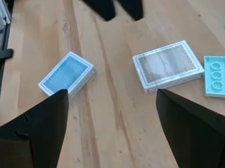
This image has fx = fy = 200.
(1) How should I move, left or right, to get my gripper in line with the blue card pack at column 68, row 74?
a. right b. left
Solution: b
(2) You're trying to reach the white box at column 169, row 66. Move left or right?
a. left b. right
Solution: b
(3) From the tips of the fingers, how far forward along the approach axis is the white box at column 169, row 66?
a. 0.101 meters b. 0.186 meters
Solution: b
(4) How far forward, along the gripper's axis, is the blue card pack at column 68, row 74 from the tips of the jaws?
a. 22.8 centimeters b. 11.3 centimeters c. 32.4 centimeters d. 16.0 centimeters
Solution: a
